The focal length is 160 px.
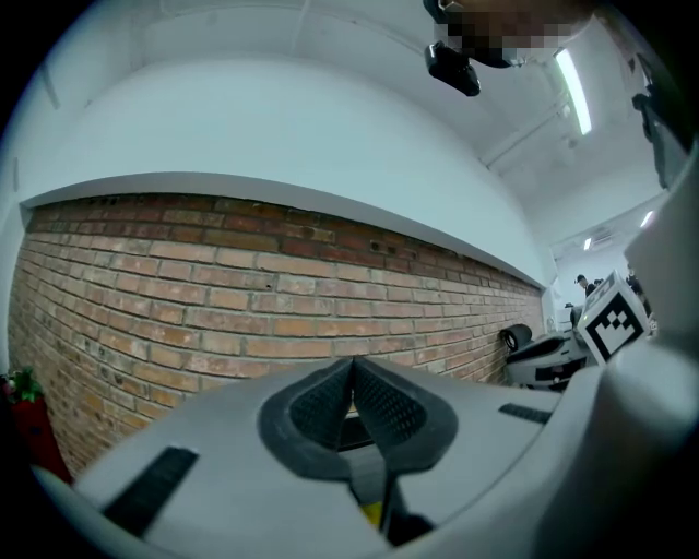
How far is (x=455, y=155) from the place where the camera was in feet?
3.17

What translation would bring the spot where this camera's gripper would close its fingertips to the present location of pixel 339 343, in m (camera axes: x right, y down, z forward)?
(-0.042, 0.133, 0.340)

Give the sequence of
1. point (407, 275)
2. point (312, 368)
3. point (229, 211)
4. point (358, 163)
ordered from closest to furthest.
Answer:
point (312, 368)
point (229, 211)
point (358, 163)
point (407, 275)

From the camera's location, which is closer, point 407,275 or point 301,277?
point 301,277

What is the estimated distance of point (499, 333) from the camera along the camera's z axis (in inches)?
32.77

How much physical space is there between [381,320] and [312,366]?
1.484 feet

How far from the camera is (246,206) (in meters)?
0.44

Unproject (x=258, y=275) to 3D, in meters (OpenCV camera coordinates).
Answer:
(-0.251, -0.007, 0.413)

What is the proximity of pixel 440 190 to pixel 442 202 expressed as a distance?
8.0cm

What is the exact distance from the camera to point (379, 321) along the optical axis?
51.8 centimetres

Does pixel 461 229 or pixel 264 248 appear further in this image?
pixel 461 229

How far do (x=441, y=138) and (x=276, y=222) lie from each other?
56.18 inches

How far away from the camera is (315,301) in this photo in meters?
0.46

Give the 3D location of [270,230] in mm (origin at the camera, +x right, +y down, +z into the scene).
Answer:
(-241, -142, 454)

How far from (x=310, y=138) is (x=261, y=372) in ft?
2.30

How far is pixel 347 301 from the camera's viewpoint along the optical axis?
1.620 feet

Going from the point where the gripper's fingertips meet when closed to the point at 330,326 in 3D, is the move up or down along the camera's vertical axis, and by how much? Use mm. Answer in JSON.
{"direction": "down", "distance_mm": 85}

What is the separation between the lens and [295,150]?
0.39 metres

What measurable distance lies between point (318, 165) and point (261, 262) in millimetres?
318

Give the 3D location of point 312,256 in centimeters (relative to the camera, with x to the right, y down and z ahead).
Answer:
(-11.5, -6.7, 48.7)

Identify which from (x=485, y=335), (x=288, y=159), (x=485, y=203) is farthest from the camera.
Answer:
(x=485, y=203)

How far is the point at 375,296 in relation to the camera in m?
0.54

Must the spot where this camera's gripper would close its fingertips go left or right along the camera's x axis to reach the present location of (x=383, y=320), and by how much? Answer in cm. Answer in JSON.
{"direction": "right", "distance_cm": 10.0}

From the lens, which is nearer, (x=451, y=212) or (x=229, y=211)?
(x=229, y=211)

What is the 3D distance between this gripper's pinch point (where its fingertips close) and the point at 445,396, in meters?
0.06

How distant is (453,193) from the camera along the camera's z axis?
700 mm

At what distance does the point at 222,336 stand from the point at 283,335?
15.8 cm
